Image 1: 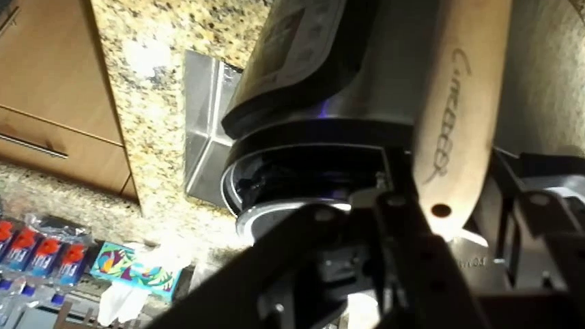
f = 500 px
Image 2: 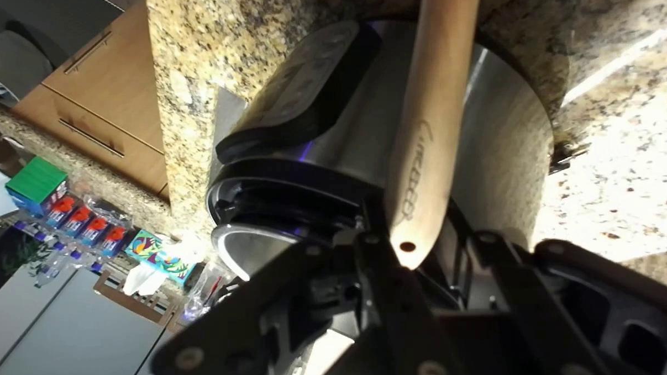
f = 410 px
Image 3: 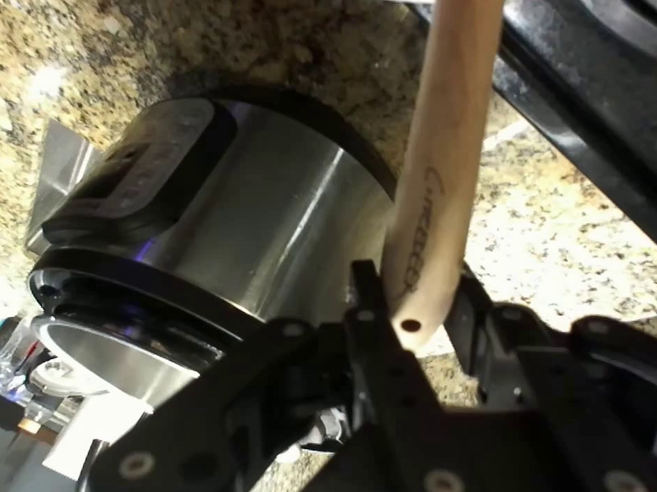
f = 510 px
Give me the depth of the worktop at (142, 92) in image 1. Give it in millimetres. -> 665
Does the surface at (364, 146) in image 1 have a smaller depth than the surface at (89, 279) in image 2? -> yep
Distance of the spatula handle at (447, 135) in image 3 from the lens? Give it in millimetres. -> 145
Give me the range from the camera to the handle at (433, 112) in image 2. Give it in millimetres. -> 143
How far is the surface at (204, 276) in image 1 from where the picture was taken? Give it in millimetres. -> 1460
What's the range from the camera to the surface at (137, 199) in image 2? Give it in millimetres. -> 1174
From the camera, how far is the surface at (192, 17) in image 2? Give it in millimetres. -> 439
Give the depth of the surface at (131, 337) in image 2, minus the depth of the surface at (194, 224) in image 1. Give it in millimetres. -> 3486
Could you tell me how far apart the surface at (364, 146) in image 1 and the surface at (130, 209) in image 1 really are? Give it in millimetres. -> 1060
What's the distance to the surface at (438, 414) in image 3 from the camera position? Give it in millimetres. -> 85
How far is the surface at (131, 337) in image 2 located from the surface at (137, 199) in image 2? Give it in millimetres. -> 4196
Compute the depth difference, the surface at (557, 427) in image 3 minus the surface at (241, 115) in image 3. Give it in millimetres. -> -253
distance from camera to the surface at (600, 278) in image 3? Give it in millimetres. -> 417
